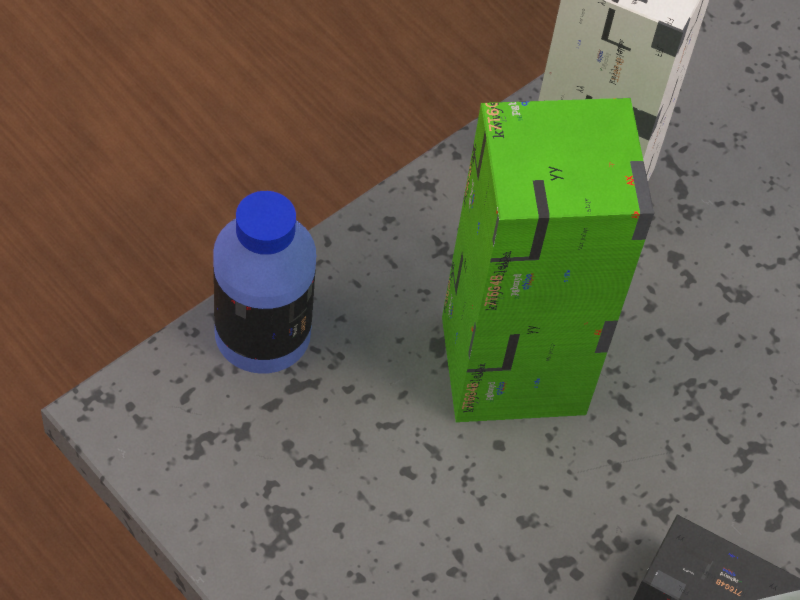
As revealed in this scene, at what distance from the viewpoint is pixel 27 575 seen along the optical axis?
5.491 feet

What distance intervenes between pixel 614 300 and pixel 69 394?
29.9 cm

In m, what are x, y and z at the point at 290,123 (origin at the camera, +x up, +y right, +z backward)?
(0.181, -0.112, -1.952)

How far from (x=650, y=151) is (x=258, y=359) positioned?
244mm

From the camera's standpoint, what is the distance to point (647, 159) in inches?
41.49

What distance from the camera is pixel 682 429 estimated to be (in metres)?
1.037

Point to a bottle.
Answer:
[264, 285]

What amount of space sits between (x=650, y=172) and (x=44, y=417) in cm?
37.5

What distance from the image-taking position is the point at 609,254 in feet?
2.939

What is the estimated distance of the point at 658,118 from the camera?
39.78 inches

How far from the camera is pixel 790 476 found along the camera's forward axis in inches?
40.41

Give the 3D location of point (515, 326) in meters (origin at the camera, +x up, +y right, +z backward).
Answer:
(-0.013, 0.057, -0.945)

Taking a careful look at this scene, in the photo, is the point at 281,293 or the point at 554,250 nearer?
the point at 554,250

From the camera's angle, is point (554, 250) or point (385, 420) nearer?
point (554, 250)

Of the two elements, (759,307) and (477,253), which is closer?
(477,253)

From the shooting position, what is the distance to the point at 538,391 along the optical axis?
1.007m

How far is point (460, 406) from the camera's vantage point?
1012 mm

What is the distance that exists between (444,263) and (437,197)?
45 mm
